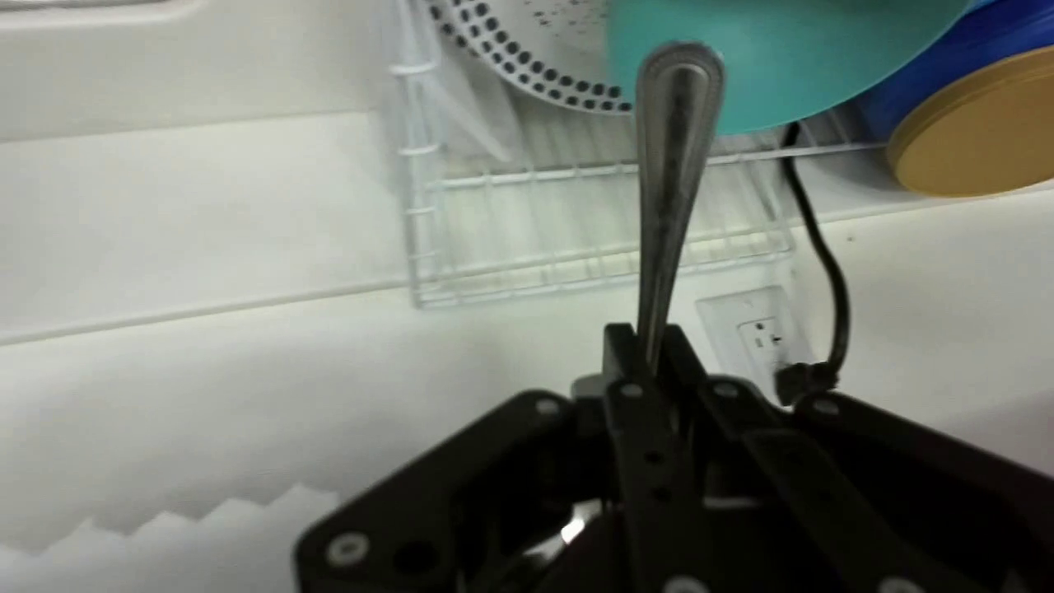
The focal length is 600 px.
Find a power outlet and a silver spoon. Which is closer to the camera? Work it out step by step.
Power outlet: at (755, 334), depth ≈ 45.3 cm
Silver spoon: at (682, 71), depth ≈ 12.3 cm
Depths: 12.3 < 45.3
Closer to the camera: silver spoon
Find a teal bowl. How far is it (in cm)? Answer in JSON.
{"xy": [807, 50], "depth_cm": 33.0}
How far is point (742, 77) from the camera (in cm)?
33.3
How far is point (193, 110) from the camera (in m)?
0.432
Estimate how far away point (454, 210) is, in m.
0.443
